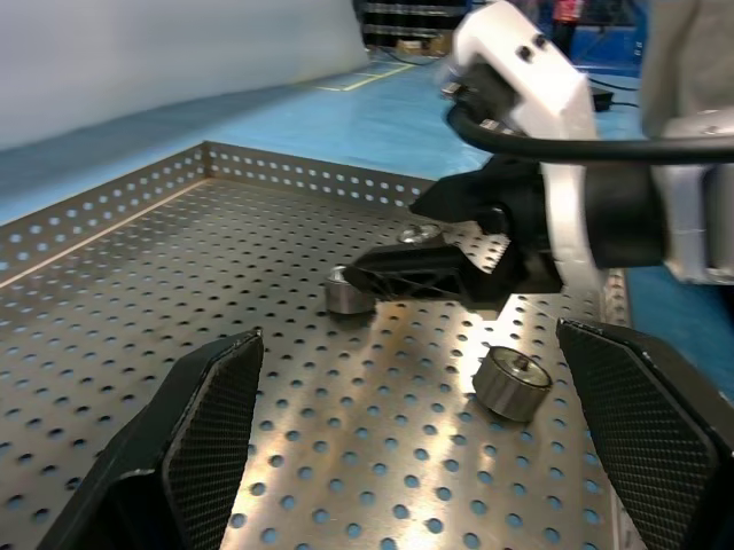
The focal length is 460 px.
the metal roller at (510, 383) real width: 1.4 inches
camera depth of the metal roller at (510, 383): 9.2 inches
